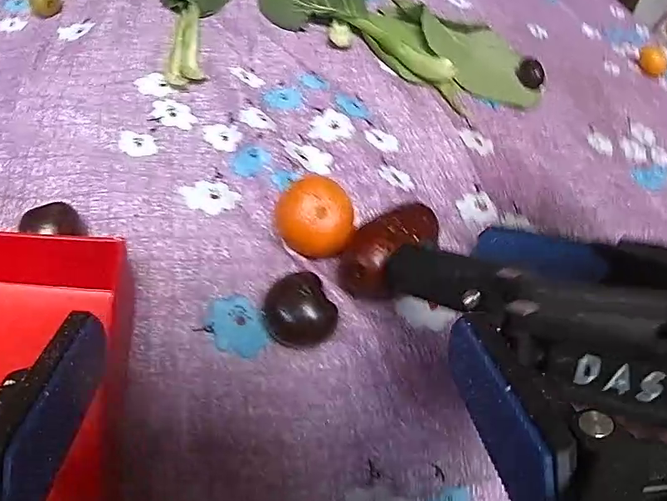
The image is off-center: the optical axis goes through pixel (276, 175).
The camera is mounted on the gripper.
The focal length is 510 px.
Query: With the camera at the origin and axes x right, y up, z backward, what are the coordinates of the plum in cm?
Result: 0.7, -4.7, -17.9
Query: Can you work out the 3D position of the mandarin relative to the camera? Please use x right, y up, z backward and give the numbers in cm.
Result: 1.5, -1.5, -20.2
